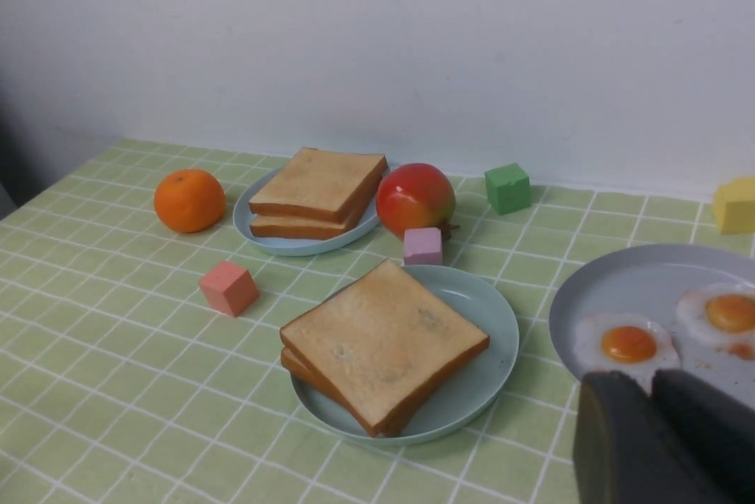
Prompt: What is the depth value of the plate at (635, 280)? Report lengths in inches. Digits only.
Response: 21.1

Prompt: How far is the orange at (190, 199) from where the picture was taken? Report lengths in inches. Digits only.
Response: 28.0

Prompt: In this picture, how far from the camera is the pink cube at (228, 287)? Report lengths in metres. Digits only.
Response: 0.594

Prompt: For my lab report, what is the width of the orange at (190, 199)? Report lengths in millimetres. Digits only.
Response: 77

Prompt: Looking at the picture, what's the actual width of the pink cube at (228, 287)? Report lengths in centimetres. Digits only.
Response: 5.0

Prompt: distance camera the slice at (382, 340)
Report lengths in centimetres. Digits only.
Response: 48.2

